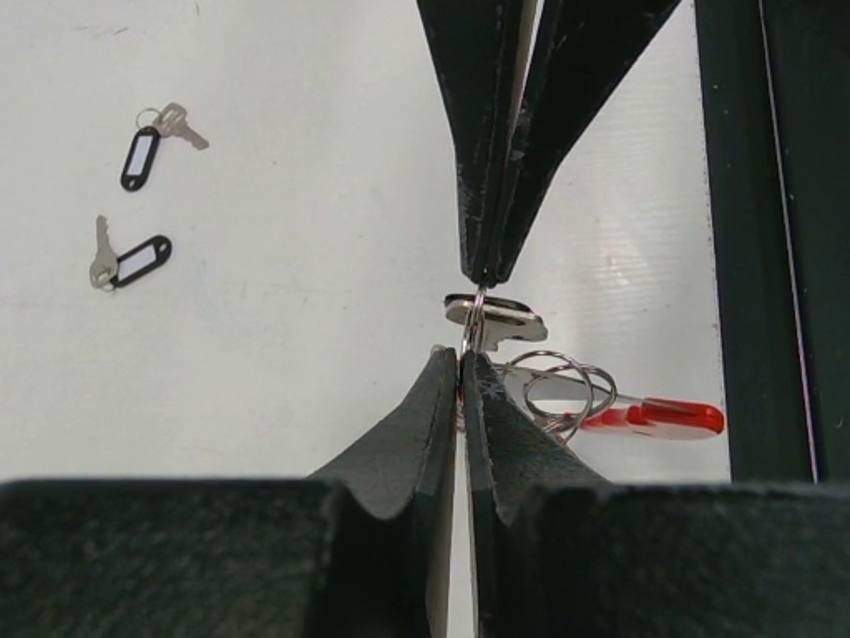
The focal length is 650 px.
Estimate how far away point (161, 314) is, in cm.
40.3
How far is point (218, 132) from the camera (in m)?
0.436
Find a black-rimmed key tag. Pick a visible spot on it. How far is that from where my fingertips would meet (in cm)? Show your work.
Where the fingertips would meet: pixel (459, 366), depth ≈ 14.9 cm
Black-rimmed key tag: pixel (148, 138), depth ≈ 44.7 cm
Forward = object depth - fingertip depth = 44.7 - 14.9 = 29.8 cm
Right of the fingertips ≈ -21.8 cm
Down from the fingertips ≈ -12.2 cm
Total distance = √(forward² + right² + down²) = √(29.8² + (-21.8)² + (-12.2)²) = 38.9 cm
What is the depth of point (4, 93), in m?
0.507
